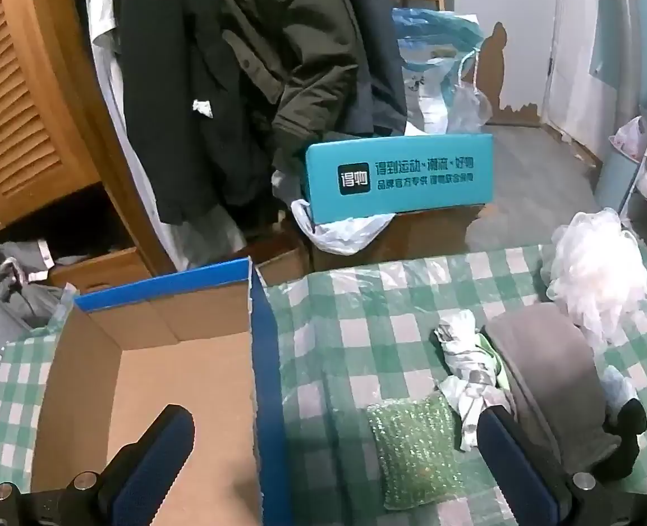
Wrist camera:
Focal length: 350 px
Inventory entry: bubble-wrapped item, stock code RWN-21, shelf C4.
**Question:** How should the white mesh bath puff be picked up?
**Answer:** Pinch a good bunch of its mesh gently, so that it doesn't snag or tear.

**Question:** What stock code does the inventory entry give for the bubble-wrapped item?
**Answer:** RWN-21

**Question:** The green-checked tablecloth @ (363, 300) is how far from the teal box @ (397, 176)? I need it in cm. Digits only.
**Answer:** 26.4

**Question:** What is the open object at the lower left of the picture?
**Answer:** It is an empty cardboard box with a blue rim.

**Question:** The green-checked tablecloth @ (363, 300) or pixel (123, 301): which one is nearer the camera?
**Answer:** pixel (123, 301)

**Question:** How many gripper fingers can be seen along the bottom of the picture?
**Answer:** There are two gripper fingers.

